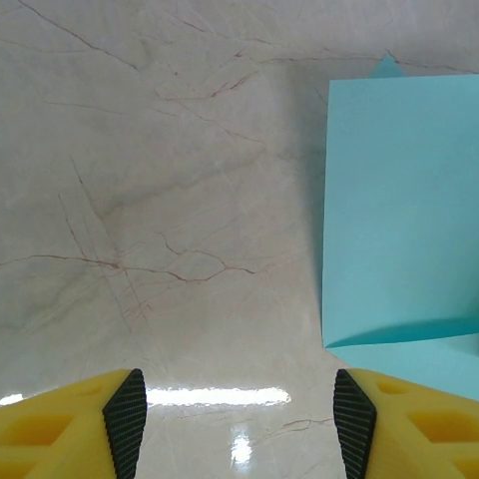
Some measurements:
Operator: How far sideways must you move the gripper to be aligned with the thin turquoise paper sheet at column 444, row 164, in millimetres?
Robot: 79 millimetres to the right
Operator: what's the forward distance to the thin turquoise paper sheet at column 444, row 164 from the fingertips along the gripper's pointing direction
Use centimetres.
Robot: ~7.8 centimetres
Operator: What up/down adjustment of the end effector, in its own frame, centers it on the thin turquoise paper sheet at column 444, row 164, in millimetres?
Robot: 34 millimetres up
